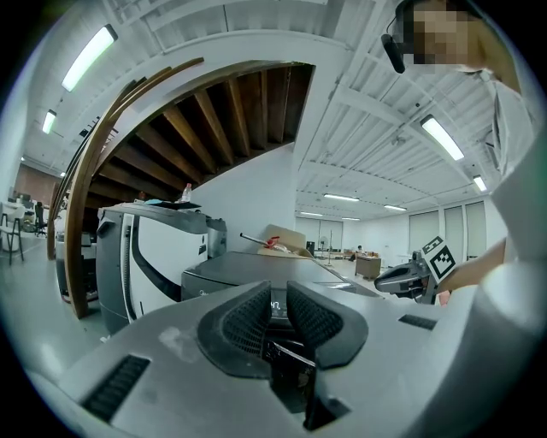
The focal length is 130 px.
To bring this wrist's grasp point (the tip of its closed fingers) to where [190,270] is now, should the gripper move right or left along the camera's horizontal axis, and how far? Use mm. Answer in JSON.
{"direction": "left", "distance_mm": 291}

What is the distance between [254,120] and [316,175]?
2.17m

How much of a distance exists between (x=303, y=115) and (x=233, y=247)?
6.212 feet

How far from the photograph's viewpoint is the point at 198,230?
0.70 metres

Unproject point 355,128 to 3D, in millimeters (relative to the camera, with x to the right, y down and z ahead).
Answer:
(1159, -1272, 1436)

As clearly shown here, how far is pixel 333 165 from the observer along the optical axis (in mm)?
2497

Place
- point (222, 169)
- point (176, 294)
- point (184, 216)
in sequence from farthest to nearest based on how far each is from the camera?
point (222, 169) → point (184, 216) → point (176, 294)

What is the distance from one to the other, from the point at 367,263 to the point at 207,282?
449.3 centimetres

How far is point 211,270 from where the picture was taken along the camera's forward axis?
415 millimetres

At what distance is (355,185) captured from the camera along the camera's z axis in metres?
3.08

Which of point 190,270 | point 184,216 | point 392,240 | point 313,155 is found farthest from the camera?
point 392,240

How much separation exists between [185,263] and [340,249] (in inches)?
220.27

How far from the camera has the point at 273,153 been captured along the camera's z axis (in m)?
1.88

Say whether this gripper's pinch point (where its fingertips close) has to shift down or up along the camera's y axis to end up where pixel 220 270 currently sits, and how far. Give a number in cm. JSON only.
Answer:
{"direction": "down", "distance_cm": 14.0}

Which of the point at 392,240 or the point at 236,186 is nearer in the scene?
the point at 236,186

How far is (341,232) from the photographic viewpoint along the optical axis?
5.10 meters

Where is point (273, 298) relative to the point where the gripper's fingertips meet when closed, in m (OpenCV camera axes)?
(-0.009, 0.181, 0.233)

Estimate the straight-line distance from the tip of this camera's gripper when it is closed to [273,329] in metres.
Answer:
0.34

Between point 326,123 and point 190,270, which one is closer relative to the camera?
point 190,270

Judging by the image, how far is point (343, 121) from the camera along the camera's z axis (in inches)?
54.54

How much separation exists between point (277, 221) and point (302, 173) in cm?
171.0

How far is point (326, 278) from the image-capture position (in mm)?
457

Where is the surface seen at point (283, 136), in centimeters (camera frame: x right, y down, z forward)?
(13.9, -126.4, 179.9)

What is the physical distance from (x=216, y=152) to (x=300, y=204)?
3548mm

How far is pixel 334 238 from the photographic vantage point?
198.18 inches

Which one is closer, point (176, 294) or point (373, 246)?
point (176, 294)

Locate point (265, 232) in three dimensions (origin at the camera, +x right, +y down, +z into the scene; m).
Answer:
(-0.125, 0.197, 1.784)
